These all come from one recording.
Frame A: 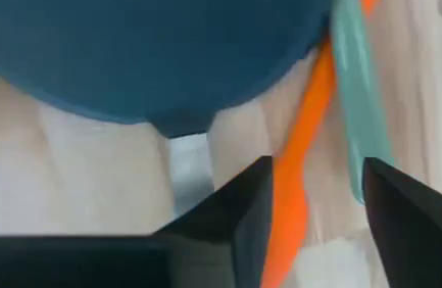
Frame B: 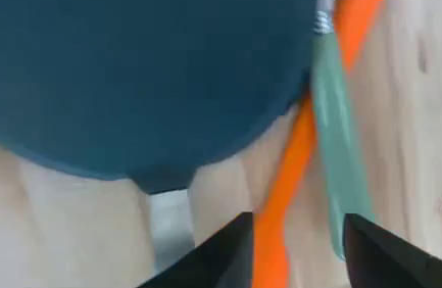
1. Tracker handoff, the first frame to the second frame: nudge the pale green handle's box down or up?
down
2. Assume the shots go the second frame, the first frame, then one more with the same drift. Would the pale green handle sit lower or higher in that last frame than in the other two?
higher
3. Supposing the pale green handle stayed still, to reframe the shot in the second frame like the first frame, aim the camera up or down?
down
